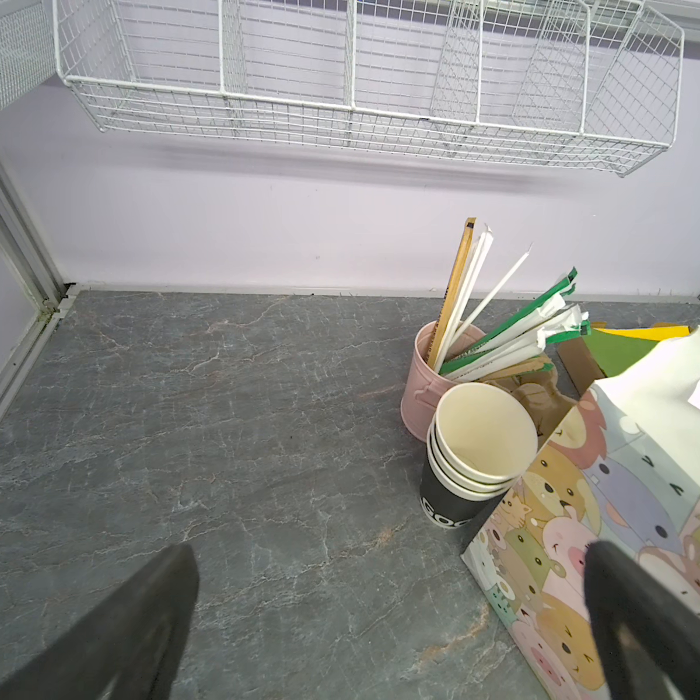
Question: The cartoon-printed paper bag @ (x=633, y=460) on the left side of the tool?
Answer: Nope

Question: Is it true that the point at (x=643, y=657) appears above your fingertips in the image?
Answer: Nope

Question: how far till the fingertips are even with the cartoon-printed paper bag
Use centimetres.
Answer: About 9.2 cm

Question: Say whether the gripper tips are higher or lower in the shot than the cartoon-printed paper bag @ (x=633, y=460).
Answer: Lower

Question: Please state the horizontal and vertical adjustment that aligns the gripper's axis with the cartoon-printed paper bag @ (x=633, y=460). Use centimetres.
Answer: 13.1 cm right, 5.2 cm down

